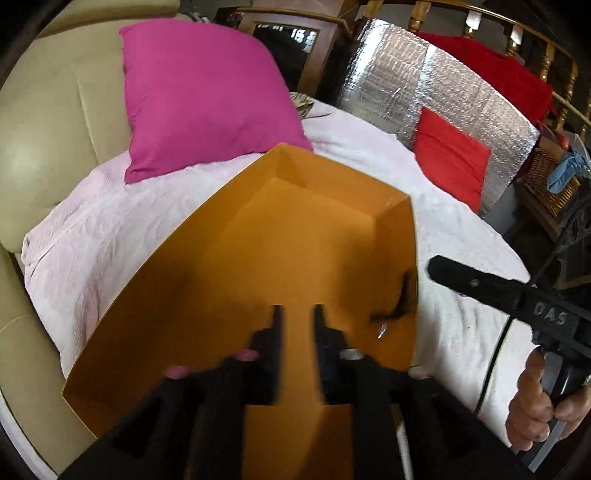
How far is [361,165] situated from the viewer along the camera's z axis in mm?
541

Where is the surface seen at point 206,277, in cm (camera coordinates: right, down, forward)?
(-8.3, 2.2, 20.0)

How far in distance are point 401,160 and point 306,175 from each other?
43.9 cm

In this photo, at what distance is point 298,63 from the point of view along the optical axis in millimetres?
668

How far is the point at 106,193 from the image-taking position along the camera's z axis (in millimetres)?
233

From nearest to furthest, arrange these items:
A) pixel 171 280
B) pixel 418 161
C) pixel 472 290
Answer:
pixel 472 290, pixel 171 280, pixel 418 161

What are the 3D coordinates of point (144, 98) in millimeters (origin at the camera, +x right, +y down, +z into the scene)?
(-224, -231, 220)

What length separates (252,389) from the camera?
2.77 inches

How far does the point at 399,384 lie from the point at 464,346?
249mm

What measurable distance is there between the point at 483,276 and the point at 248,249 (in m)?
0.21

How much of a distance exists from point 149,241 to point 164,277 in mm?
80

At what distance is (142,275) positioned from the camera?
13.2cm

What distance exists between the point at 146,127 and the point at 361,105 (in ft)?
3.20

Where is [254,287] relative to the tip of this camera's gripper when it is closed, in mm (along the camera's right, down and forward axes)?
(-37, -4, 75)

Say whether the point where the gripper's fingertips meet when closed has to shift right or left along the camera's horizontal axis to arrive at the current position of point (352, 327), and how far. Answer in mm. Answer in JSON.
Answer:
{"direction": "right", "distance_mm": 53}

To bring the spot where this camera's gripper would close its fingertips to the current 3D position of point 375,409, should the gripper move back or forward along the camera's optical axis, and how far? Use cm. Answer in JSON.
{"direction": "back", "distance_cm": 8.0}

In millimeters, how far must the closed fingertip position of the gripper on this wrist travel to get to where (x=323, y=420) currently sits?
97

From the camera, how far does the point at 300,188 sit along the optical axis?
331 millimetres

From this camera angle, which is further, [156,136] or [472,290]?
[156,136]

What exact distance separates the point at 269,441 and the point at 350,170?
0.31m

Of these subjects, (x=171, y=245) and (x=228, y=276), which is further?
(x=228, y=276)

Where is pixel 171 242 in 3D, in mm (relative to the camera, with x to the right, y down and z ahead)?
(-94, -9, 155)

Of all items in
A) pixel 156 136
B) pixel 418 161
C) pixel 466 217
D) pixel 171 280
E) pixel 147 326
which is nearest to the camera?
pixel 147 326

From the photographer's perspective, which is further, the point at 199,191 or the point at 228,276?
the point at 199,191

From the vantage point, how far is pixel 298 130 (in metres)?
0.44

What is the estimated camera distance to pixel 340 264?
0.25m

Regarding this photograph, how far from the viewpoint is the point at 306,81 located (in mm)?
714
